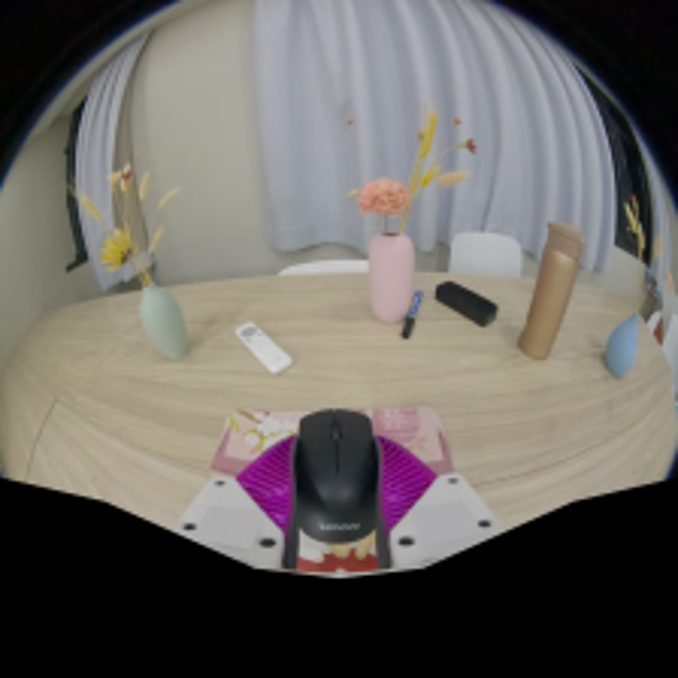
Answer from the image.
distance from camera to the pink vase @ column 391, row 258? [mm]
Roughly 363 mm.
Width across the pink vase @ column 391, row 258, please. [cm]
Roughly 6.5 cm.
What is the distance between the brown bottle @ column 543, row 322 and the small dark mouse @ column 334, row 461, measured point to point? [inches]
Roughly 14.4 in.
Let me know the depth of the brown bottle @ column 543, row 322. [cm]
Roughly 30.4 cm.
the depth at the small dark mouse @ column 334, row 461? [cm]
Roughly 12.0 cm.
